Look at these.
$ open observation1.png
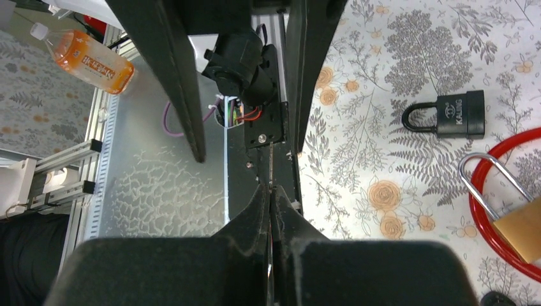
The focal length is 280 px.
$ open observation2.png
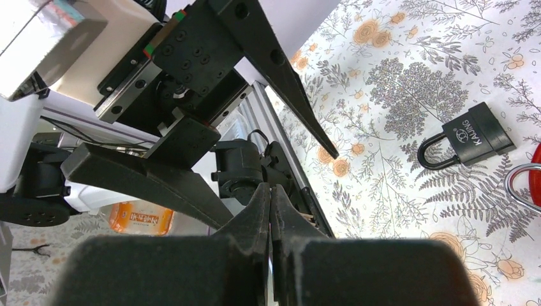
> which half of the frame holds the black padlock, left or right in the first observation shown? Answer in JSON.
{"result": "right"}
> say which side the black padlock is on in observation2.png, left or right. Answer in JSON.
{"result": "right"}
